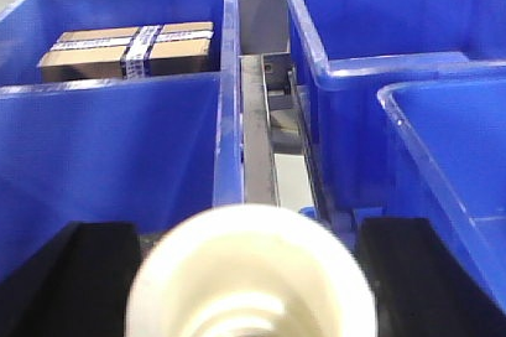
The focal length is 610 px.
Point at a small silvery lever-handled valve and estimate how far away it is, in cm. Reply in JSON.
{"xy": [253, 304], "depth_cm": 10.0}
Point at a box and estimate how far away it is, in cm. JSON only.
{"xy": [150, 50], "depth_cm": 81.6}
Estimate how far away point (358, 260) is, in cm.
9.8
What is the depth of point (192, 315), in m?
0.095
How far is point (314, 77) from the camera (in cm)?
58.9
